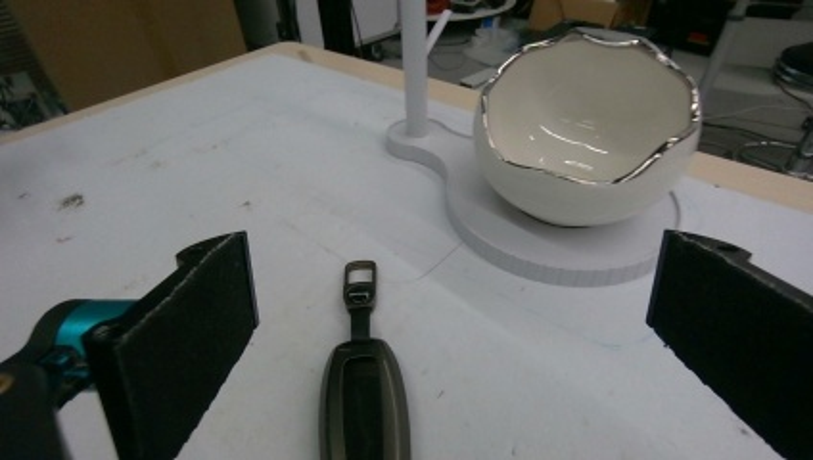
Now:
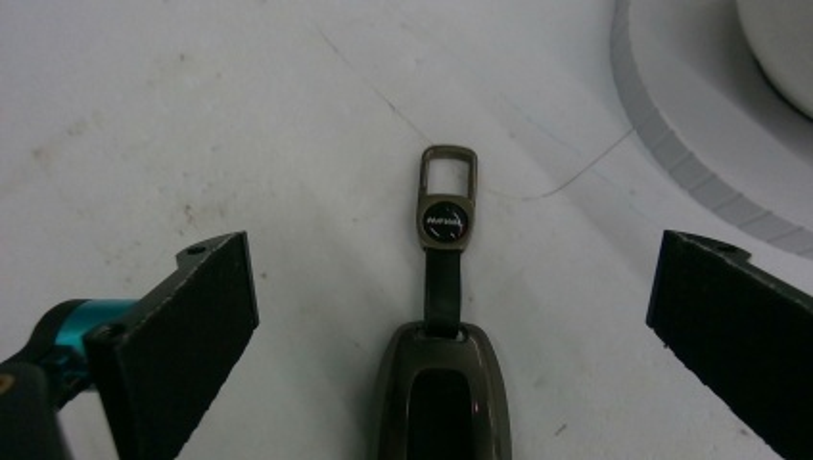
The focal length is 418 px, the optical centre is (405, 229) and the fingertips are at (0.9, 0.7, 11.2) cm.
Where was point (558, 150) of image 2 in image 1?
[422, 256]
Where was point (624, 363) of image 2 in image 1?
[474, 353]
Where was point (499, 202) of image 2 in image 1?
[391, 285]
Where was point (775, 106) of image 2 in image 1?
[528, 220]
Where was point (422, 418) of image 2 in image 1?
[352, 385]
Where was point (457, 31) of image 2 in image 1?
[362, 211]
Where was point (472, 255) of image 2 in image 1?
[377, 312]
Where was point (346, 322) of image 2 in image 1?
[304, 359]
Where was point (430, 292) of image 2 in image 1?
[353, 329]
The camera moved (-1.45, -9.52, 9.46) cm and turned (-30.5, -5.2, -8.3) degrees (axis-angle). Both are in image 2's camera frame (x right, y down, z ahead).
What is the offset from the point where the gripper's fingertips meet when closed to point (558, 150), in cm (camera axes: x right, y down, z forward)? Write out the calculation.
In image 1: (422, 256)
Lens distortion: small
With the camera's turn undone = (422, 256) rotated by (30.5, 5.2, 8.3) degrees = (479, 24)
Parallax in y = 24 - 150 = -126 px
Pixels from centre = 24 - 229 = -205 px
Depth = (focal length * move down - pixels from centre * move ahead) / parallax = (418 * (-9.52) - (-205) * 9.46) / (-126) = (-3979.36 - (-1939.3)) / (-126) = -2040.06 / (-126) = 16.2 cm
Right of the camera = (x - centre x) * depth / focal length = (558 - 405) * 16.2 / 418 = 5.9 cm
Down from the camera = (y - centre y) * depth / focal length = (150 - 229) * 16.2 / 418 = -3.1 cm
Offset = (right, down, depth) - fingertips = (5.9, -3.1, 16.2) - (0.9, 0.7, 11.2) = (5.0, -3.8, 5.0) cm
If I closed now, would that point be between the fingertips? no
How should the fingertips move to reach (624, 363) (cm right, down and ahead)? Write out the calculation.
In image 1: (474, 353)
Lens distortion: small
With the camera's turn undone = (474, 353) rotated by (30.5, 5.2, 8.3) degrees = (510, 137)
Parallax in y = 137 - 363 = -226 px
Pixels from centre = 137 - 229 = -92 px
Depth = (focal length * move down - pixels from centre * move ahead) / parallax = (418 * (-9.52) - (-92) * 9.46) / (-226) = (-3979.36 - (-870.32)) / (-226) = -3109.04 / (-226) = 13.8 cm
Right of the camera = (x - centre x) * depth / focal length = (624 - 405) * 13.8 / 418 = 7.2 cm
Down from the camera = (y - centre y) * depth / focal length = (363 - 229) * 13.8 / 418 = 4.4 cm
Offset = (right, down, depth) - fingertips = (7.2, 4.4, 13.8) - (0.9, 0.7, 11.2) = (6.3, 3.7, 2.6) cm
If I closed now, would that point be between the fingertips? no
